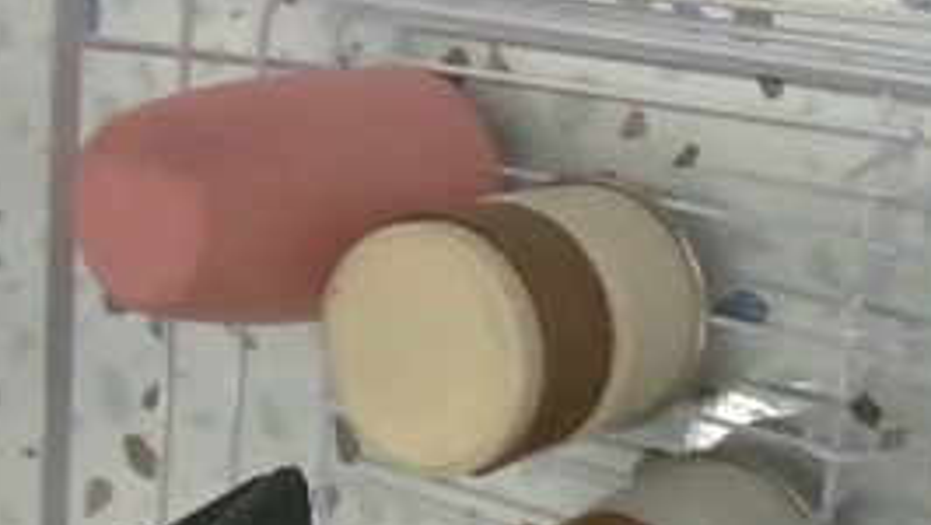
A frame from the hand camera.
how long the coral-pink cup at pixel x=218, y=197 in real life
Round it. Answer: 12 centimeters
How broad is the coral-pink cup at pixel x=218, y=197? Round it. Answer: 7 centimeters
How far is the coral-pink cup at pixel x=218, y=197 from me, looking through this camera? Round it. Answer: 34 centimeters
